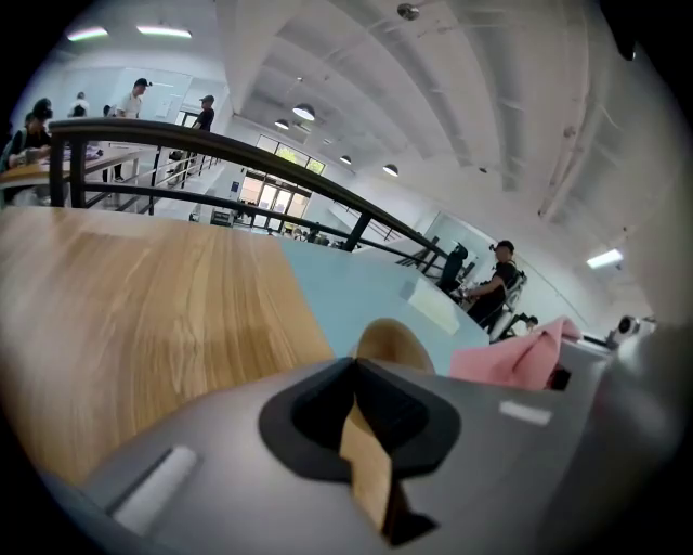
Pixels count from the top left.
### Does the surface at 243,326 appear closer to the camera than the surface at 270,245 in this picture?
yes

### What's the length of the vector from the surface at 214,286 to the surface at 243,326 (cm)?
about 11.8 cm

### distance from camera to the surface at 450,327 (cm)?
about 63.9 cm

